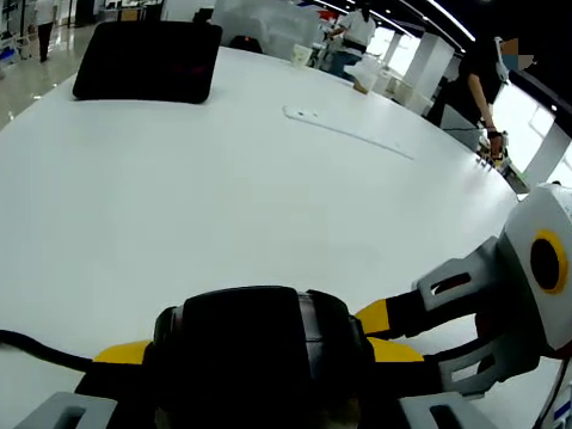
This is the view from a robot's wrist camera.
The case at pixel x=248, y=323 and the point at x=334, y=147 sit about 36 cm from each other.
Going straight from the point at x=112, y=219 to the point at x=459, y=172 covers 84 cm.
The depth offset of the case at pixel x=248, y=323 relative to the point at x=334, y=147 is -32 cm.
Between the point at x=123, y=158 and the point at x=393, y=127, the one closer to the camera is the point at x=123, y=158.
